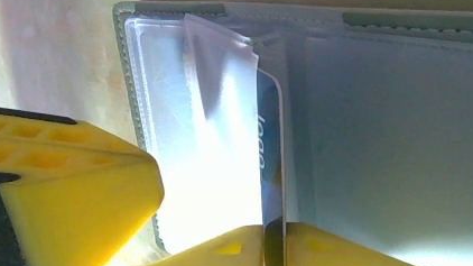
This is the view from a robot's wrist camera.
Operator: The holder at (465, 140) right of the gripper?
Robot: Yes.
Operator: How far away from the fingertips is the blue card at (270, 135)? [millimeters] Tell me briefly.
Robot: 23 mm away.
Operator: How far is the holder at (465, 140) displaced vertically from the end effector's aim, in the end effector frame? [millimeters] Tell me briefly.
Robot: About 26 mm up.
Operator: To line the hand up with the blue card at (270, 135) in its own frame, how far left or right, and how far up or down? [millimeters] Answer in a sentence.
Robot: It's 1 mm left and 21 mm up.
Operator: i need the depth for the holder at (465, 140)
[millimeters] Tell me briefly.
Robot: 82 mm or so.
